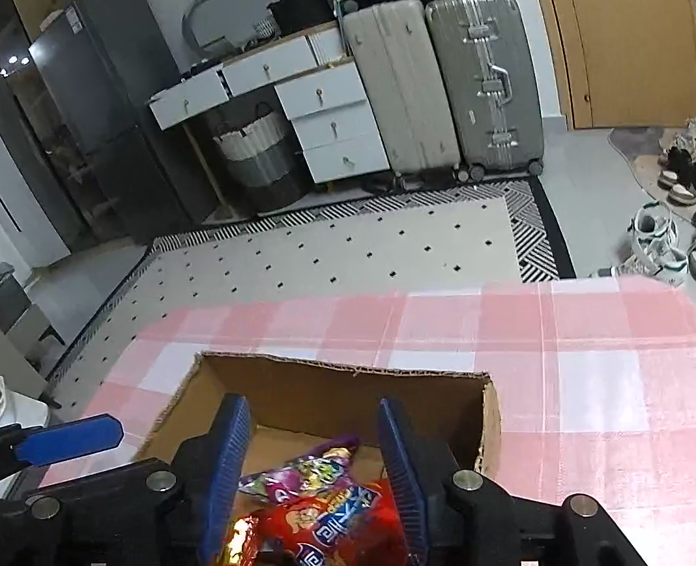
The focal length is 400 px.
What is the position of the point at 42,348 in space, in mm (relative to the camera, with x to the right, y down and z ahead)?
(-1704, 343, 1747)

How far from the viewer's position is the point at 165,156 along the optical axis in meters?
2.306

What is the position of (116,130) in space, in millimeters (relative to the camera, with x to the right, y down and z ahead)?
(-1481, -1031, 2170)

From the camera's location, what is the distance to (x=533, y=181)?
1.641 metres

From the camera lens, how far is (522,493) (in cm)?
24.8

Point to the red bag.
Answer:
[347,540]

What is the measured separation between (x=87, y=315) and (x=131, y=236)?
864mm

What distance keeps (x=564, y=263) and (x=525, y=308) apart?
0.894 metres

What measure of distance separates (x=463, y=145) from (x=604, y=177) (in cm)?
69.5

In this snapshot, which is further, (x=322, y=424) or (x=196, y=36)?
(x=196, y=36)

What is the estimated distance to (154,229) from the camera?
269.7 centimetres

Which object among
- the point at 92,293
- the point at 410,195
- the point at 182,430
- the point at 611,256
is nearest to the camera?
the point at 182,430

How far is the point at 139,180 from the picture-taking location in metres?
2.422

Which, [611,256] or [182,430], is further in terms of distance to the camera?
[611,256]

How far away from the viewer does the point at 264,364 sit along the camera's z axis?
276 mm

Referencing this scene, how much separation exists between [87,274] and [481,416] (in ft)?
11.100

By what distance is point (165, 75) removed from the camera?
2.294 metres

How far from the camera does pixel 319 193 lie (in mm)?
2287
